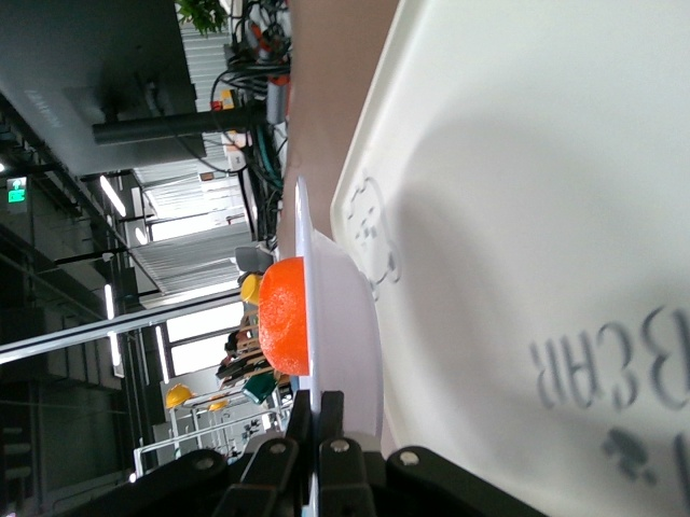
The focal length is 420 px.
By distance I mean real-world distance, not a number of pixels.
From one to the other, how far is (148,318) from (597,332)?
1298mm

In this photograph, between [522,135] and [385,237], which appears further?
[385,237]

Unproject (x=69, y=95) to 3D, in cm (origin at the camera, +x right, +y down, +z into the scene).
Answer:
(-50.3, -29.9, 74.8)

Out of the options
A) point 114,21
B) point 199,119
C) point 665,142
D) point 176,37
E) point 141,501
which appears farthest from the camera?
point 199,119

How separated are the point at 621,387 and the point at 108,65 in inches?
33.55

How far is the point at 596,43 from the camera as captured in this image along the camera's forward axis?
5.10 inches

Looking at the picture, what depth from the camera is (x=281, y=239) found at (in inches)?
39.85

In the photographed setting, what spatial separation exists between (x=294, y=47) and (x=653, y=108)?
0.476m

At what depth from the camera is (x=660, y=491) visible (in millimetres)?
142

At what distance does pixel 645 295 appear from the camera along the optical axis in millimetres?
132

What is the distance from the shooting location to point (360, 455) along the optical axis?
11.3cm

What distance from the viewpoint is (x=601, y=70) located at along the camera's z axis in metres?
0.130

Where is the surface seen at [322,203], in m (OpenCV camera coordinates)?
(-0.032, -0.074, 0.540)

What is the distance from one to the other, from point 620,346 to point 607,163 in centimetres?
6.4

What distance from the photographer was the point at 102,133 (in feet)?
2.532

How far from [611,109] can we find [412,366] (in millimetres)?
252

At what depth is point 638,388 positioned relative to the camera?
0.142m

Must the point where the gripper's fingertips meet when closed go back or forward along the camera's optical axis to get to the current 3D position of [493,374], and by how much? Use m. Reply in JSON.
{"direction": "forward", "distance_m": 0.064}

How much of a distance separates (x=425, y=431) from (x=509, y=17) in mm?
294

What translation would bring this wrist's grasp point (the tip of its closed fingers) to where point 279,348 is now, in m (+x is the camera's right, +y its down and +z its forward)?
(-0.022, -0.017, 0.039)

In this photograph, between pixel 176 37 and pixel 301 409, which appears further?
pixel 176 37

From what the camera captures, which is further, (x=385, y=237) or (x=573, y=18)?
(x=385, y=237)

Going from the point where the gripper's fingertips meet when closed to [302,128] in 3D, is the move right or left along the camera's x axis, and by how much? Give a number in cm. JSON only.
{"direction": "left", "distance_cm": 5.1}

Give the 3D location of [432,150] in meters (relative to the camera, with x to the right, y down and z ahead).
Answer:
(0.049, -0.063, 0.238)

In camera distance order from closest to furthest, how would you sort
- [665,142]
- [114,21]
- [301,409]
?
[665,142]
[301,409]
[114,21]

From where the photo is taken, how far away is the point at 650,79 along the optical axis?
0.382 feet

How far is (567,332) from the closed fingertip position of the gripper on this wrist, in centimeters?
10.5
